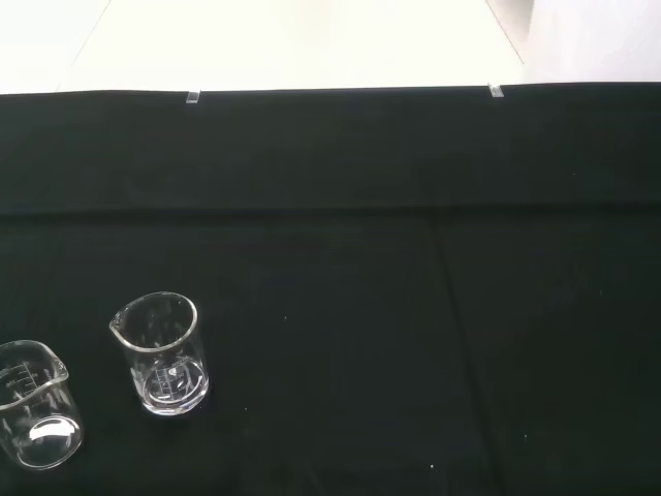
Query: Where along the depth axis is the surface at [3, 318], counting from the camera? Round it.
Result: Approximately 67 cm
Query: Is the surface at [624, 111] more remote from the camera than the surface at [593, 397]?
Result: Yes
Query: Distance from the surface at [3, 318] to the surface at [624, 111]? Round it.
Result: Approximately 94 cm
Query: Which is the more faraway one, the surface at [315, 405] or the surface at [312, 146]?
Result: The surface at [312, 146]
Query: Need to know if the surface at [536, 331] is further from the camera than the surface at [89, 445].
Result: Yes
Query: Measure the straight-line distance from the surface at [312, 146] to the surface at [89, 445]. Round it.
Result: Approximately 54 cm
